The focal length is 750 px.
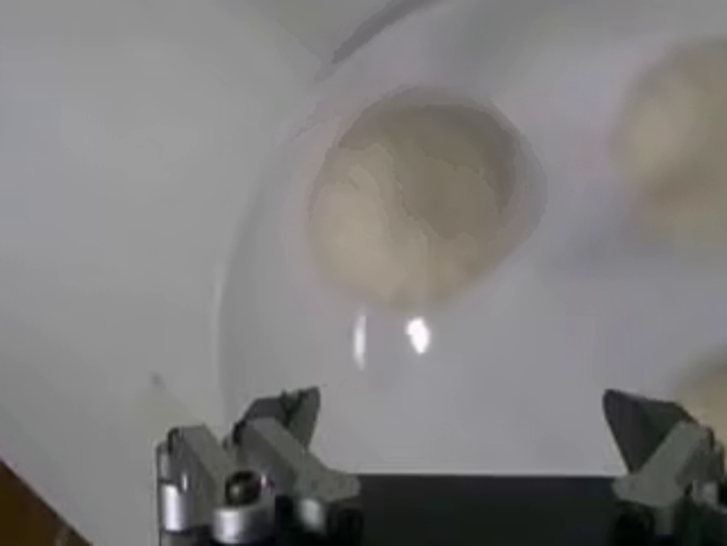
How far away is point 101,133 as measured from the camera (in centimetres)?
33.5

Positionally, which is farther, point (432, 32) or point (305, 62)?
point (305, 62)

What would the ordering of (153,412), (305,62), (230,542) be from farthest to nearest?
(153,412), (305,62), (230,542)

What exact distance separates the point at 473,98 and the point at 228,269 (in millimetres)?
132

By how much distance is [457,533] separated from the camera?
15.2 cm

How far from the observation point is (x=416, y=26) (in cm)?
29.3

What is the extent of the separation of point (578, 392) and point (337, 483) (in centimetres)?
20.6

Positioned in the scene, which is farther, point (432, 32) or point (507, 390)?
point (507, 390)

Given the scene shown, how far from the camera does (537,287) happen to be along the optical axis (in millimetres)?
329

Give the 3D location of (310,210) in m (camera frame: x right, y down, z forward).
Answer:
(-0.022, -0.026, 0.314)

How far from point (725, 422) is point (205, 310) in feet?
0.78

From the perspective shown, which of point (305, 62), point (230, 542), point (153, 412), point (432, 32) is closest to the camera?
point (230, 542)

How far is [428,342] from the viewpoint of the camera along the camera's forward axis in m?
0.34

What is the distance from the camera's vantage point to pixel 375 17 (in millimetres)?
313

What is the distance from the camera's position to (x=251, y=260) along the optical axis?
0.33m

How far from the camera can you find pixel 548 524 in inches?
5.97

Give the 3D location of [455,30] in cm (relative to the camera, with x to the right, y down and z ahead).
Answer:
(3.7, -9.8, 29.3)

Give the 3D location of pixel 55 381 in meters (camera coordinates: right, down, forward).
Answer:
(-0.142, 0.049, 0.362)

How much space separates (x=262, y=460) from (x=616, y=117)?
214 mm

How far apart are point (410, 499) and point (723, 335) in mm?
224

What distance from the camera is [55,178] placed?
34.1 centimetres

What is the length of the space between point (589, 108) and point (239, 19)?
15.4 cm
